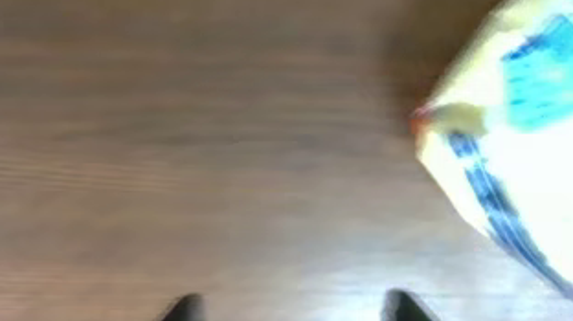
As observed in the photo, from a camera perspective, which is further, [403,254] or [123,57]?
[403,254]

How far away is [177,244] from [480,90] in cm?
13.3

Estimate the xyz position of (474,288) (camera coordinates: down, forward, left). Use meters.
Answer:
(0.060, 0.285, -0.089)

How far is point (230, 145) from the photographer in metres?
0.235

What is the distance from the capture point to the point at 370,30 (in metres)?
0.234

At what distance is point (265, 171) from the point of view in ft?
0.794

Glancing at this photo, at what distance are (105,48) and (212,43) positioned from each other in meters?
0.038

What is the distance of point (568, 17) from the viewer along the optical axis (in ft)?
0.731

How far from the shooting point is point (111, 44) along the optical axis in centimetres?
21.3

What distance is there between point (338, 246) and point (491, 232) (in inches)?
2.55

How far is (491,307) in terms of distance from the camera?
291mm

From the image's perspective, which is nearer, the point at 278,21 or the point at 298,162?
the point at 278,21

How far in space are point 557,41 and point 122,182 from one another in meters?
0.175

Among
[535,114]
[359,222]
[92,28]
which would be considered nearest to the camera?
[92,28]

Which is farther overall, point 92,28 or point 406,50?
point 406,50

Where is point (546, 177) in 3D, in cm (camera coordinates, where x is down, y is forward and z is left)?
(0.7, 24.1, -10.6)

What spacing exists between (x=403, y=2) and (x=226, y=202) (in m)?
0.107

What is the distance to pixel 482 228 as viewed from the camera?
0.874 feet

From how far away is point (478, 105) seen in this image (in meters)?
0.226

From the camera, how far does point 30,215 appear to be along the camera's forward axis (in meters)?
0.226

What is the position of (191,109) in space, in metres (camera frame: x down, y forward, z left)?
(-0.020, 0.227, 0.036)

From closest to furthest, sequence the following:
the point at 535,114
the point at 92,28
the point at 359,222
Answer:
1. the point at 92,28
2. the point at 535,114
3. the point at 359,222

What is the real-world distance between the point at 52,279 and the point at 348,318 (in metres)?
0.126
